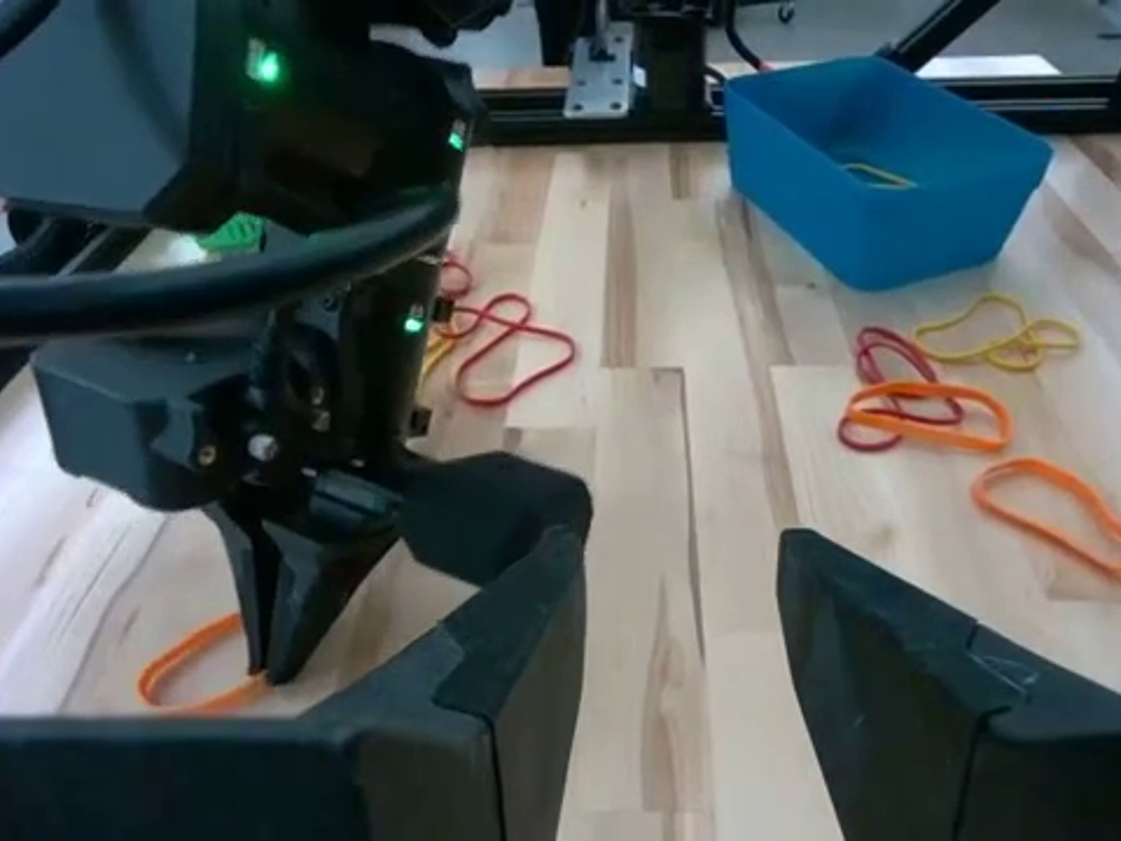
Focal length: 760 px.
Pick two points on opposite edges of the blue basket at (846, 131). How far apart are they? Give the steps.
Physical span ≈ 19.1 cm
Edge pixels: (728, 101), (1002, 241)
Span in the image = sqrt((1002 - 728)^2 + (241 - 101)^2) = 308 px
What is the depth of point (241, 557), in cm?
25.1
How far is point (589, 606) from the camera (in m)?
0.288
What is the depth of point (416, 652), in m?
0.069
